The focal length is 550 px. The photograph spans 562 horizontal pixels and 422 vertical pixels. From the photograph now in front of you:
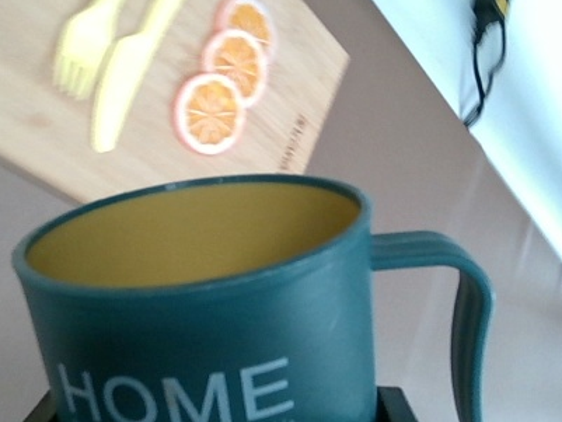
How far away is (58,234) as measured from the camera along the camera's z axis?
13.0cm

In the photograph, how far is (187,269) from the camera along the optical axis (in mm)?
153

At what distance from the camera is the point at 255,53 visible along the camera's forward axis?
0.412m

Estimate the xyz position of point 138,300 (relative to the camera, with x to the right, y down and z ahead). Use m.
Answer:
(-0.024, 0.015, 0.091)

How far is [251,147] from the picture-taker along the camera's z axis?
0.422 metres

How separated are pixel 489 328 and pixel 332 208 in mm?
724

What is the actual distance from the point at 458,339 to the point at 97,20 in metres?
0.274

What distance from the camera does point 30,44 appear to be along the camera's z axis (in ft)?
0.982

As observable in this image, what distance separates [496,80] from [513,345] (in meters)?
0.402

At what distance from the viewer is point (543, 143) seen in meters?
0.905

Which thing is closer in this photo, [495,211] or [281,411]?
[281,411]

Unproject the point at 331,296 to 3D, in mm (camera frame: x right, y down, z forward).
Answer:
(10, 16, 104)

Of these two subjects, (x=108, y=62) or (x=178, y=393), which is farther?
(x=108, y=62)

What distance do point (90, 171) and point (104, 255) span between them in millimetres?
204

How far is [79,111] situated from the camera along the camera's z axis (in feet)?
1.053

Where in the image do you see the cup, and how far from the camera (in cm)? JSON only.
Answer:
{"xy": [216, 323], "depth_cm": 9.3}

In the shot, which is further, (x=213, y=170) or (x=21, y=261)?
(x=213, y=170)

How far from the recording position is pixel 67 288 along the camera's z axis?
9.5cm
